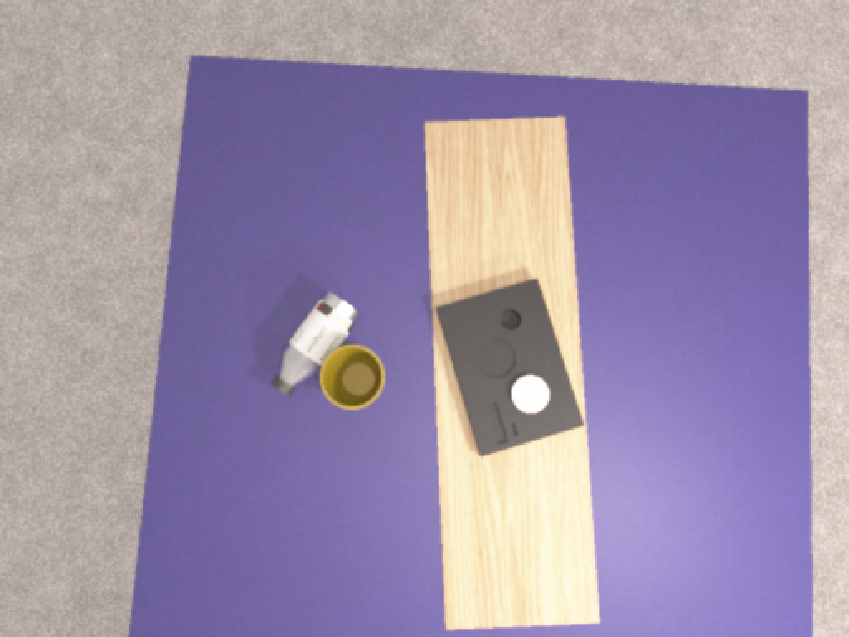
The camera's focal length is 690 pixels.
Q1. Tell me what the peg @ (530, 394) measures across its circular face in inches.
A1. approx. 1.9 inches

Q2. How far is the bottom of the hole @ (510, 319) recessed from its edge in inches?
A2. approx. 0.8 inches

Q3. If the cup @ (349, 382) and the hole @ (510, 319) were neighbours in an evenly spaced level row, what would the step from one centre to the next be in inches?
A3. approx. 8.6 inches

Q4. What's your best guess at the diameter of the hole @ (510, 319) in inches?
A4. approx. 1.1 inches

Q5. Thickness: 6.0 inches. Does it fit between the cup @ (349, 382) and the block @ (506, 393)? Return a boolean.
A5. false

